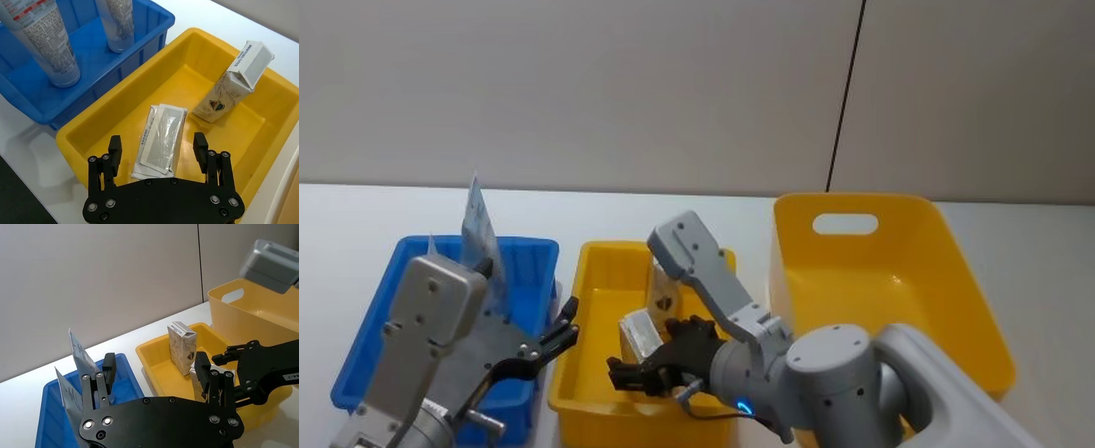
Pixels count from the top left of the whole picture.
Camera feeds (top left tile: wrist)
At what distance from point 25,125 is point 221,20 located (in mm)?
413

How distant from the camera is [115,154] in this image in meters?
0.162

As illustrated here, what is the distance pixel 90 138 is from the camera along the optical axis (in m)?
0.226

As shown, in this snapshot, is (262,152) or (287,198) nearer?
(262,152)

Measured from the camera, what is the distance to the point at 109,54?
0.326 metres

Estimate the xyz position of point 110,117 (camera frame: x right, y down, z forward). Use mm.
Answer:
(-50, 8, 231)

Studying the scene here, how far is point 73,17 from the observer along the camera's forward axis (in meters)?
0.328

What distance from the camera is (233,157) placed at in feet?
0.818

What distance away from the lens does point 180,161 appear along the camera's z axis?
244mm

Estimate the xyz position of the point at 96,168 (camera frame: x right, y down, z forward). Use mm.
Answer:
(-44, 46, 149)

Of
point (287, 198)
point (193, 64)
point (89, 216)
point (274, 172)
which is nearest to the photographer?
point (89, 216)

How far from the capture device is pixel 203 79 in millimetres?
306

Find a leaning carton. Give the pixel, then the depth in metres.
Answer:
(233, 84), 0.183 metres

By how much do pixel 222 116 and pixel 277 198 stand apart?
12.3cm

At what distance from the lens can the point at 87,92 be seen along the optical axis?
0.703 feet

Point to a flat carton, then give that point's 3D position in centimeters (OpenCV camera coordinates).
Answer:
(163, 123), at (1.1, 1.0, 15.4)

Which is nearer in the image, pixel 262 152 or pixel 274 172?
pixel 262 152

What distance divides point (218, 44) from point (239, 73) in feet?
0.311

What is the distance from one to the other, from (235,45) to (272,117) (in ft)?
0.547
